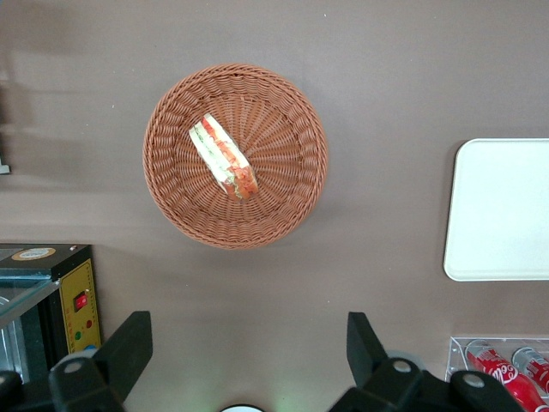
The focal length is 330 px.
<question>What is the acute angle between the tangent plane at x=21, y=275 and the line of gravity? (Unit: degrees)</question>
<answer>About 64 degrees</answer>
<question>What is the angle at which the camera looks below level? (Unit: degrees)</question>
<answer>About 78 degrees</answer>
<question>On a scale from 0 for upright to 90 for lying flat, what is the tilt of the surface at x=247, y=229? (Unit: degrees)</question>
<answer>About 36 degrees</answer>
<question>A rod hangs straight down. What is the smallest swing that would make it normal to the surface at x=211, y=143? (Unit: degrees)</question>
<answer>About 45 degrees</answer>
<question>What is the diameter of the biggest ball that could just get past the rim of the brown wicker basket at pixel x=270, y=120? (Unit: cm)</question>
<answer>About 27 centimetres</answer>
